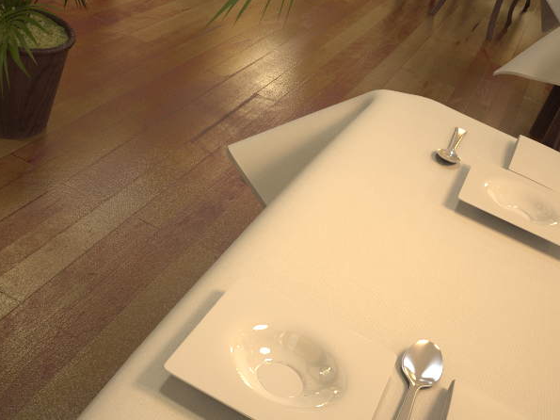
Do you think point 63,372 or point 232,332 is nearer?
point 232,332

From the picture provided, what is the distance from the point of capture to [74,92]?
271 centimetres

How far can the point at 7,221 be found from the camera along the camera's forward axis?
202cm

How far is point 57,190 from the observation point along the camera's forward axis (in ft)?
7.22

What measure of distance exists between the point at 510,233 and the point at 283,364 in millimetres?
475

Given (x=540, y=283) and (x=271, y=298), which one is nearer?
(x=271, y=298)

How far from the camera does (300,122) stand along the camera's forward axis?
1.39m

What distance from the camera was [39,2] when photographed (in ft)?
10.7

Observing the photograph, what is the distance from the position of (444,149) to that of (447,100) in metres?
2.64

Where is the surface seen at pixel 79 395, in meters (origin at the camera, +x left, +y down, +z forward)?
(0.39, 0.37, 1.63)

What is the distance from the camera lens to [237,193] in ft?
8.18

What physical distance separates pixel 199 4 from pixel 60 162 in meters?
1.75

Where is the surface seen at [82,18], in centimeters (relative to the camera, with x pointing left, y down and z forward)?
(79, -76, 326)

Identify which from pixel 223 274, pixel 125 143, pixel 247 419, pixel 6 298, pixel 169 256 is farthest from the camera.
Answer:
pixel 125 143

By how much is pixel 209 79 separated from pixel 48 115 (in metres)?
0.86

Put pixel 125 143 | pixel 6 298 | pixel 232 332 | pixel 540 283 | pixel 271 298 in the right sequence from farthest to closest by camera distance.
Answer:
pixel 125 143, pixel 6 298, pixel 540 283, pixel 271 298, pixel 232 332

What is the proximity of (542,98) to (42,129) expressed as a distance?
2.76 m

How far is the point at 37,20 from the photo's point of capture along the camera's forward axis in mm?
2387

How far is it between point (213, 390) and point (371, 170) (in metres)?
0.53

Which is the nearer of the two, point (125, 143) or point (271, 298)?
point (271, 298)

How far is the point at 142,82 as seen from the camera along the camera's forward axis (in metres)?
2.94

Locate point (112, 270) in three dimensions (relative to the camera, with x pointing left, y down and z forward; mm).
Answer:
(403, 146, 1993)

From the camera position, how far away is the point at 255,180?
1373 mm
